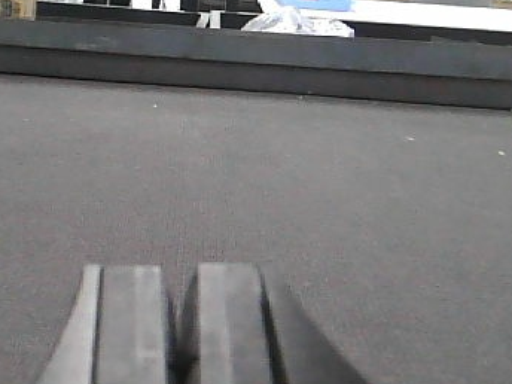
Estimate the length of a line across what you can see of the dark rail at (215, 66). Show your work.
True span ≈ 7.8 cm
Edges: (214, 88), (218, 30)
Apparent span = √((218 - 214)² + (88 - 30)²) = 58 px
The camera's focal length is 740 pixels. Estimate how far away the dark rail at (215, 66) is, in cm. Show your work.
Depth = focal length · true span / apparent span = 740 · 7.8 / 58 = 99.5 cm
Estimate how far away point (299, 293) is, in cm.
48.0
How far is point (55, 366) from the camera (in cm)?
9.2
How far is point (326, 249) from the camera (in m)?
0.546
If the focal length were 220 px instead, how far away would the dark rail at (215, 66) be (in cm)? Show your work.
Depth = focal length · true span / apparent span = 220 · 7.8 / 58 = 29.6 cm
